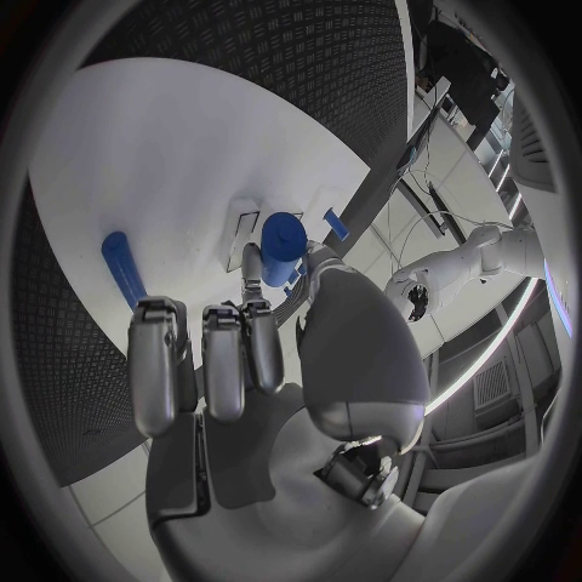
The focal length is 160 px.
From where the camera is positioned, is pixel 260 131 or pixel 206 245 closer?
pixel 260 131

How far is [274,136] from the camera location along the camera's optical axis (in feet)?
0.304

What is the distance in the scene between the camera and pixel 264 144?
93 millimetres

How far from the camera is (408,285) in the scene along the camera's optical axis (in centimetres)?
29.7

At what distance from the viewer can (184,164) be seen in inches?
2.58

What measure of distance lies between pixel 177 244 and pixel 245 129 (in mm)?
74

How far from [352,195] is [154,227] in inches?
12.62

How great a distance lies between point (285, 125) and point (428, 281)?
1.222ft

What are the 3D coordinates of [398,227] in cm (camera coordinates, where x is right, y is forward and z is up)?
(90.6, 111.2, 40.3)

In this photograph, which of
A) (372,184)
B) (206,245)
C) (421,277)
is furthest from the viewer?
(372,184)

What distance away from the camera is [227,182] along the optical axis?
0.094 meters

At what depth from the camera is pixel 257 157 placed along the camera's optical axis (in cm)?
9.6

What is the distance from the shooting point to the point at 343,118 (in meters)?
0.122

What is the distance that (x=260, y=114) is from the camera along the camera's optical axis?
0.244ft

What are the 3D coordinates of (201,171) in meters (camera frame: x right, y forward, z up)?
(-0.048, 0.076, 0.053)

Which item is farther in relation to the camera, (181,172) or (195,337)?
(195,337)

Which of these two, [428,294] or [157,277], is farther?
[428,294]

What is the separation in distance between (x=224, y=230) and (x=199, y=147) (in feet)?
0.199

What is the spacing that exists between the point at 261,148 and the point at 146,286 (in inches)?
4.45

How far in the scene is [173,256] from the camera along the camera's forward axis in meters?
0.098

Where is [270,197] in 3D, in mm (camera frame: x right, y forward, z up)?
(-14, 135, 65)

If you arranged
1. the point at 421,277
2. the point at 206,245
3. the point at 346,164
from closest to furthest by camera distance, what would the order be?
the point at 206,245 → the point at 346,164 → the point at 421,277

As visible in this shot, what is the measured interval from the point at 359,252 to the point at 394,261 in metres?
0.316
